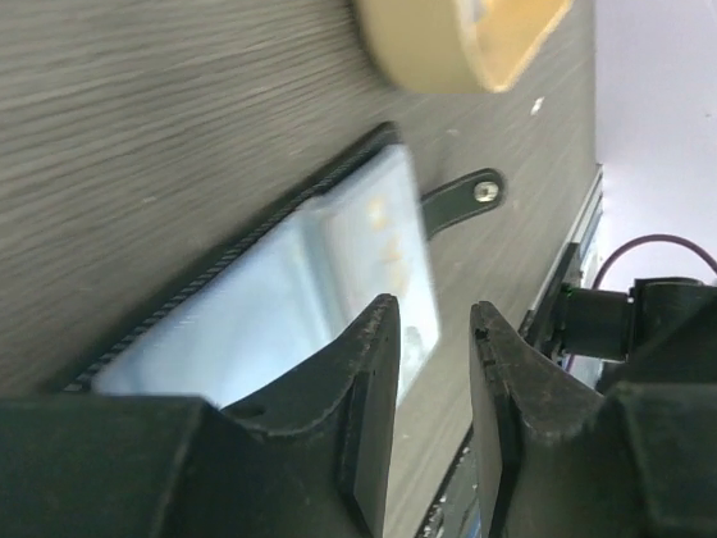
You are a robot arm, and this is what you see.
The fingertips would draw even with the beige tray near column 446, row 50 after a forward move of 85 mm.
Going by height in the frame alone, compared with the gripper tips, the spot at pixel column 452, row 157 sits higher.
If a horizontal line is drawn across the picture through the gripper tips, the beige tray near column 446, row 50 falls above it.
